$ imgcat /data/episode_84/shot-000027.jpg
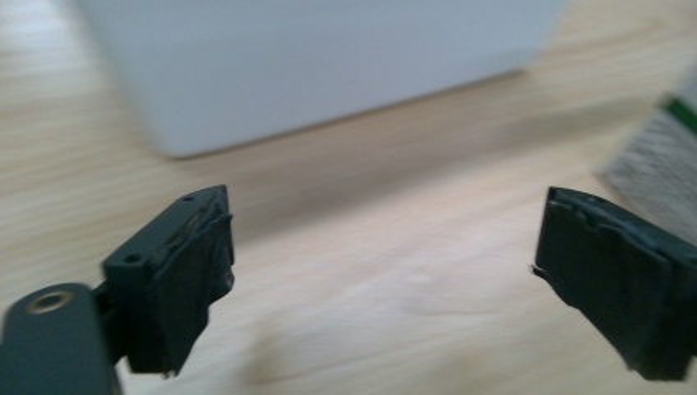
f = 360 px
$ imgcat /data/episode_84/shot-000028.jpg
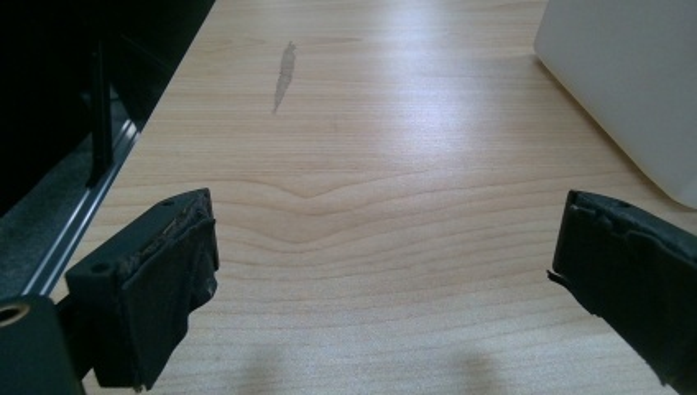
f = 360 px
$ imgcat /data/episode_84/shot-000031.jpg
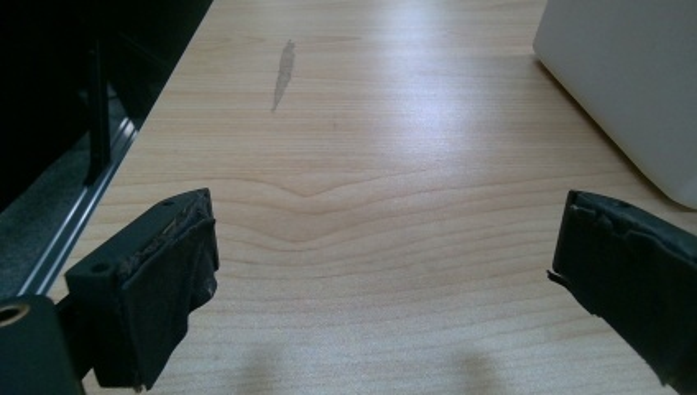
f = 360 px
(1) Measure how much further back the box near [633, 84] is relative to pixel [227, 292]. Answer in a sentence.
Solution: It's 3.9 centimetres farther away.
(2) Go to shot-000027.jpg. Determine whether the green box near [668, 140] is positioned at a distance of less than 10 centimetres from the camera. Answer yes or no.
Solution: no
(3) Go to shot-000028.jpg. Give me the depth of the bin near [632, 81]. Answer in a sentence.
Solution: The bin near [632, 81] sits about 16.7 centimetres away.
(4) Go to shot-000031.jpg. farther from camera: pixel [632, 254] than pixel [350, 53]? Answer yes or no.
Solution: no
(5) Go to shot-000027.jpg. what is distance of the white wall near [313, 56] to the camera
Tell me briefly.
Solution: Estimated at 14.3 centimetres.
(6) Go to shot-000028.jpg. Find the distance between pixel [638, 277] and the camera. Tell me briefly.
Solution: Roughly 7.1 centimetres from the viewpoint.
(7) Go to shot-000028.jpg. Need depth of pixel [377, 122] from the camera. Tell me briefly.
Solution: About 19.7 centimetres.
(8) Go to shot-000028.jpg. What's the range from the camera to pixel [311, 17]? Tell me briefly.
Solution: 29.3 centimetres.
